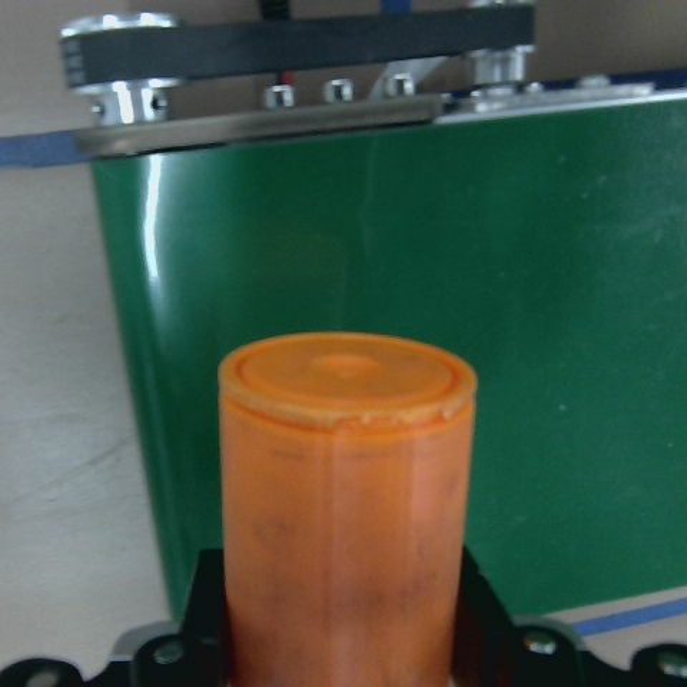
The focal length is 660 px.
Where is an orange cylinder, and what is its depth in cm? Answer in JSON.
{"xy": [347, 428], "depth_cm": 10.5}
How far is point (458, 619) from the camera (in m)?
0.133
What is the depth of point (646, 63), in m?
0.228
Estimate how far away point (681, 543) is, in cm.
20.6
